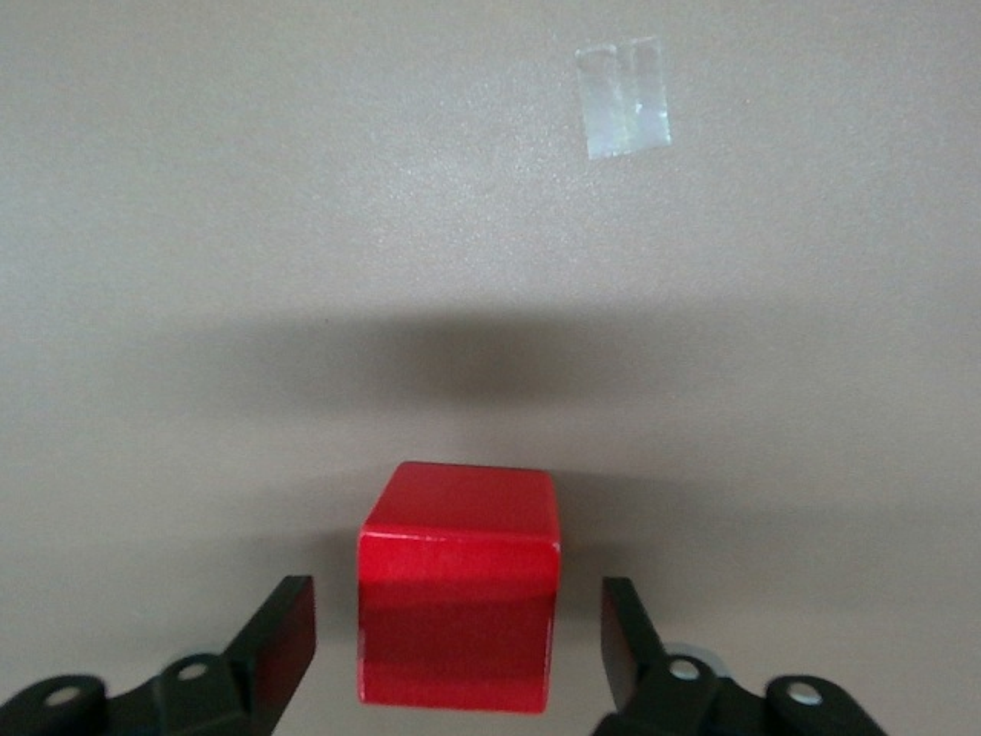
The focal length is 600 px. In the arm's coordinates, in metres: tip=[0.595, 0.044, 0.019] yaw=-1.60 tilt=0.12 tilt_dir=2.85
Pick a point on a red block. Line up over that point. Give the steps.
Red block: at (460, 591)
Where the gripper would land: (458, 599)
Offset right in the image ≈ 0.003 m
Offset up in the image ≈ 0.014 m
Image right, in the arm's axes = (cos(yaw), sin(yaw)) = (cos(-1.60), sin(-1.60)) = (-0.029, -1.000)
Image up, in the arm's axes = (-sin(yaw), cos(yaw)) = (1.000, -0.029)
Move = offset right × image right + offset up × image up = 0.003 × (-0.029, -1.000) + 0.014 × (1.000, -0.029) = (0.014, -0.003) m
Target = tip + move = (0.595, 0.044) + (0.014, -0.003) = (0.609, 0.041) m
Length of the move = √(0.014² + (-0.003)²) = 0.014 m
Lined up to begin with (within 0.02 m)? 0.014 < 0.02, so yes
